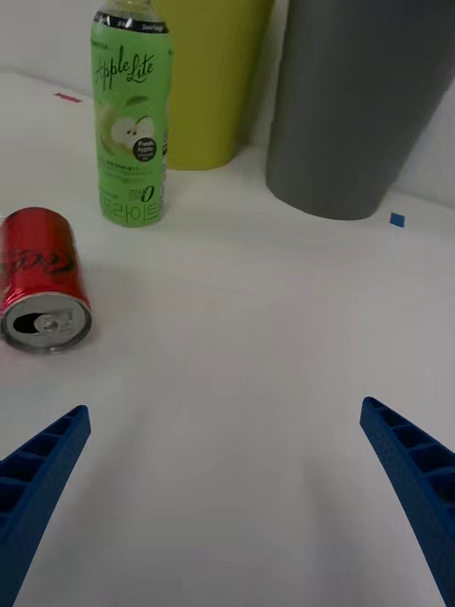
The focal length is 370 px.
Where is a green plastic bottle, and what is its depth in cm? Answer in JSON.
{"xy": [132, 122], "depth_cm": 30.2}
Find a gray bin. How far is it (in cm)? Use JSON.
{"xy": [355, 104], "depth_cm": 36.2}
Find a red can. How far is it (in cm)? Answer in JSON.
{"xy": [43, 280], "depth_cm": 21.8}
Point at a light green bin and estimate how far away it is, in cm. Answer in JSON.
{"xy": [204, 84], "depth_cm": 41.6}
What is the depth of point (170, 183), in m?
0.454
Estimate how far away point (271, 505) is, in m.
0.197
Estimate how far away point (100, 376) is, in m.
0.239
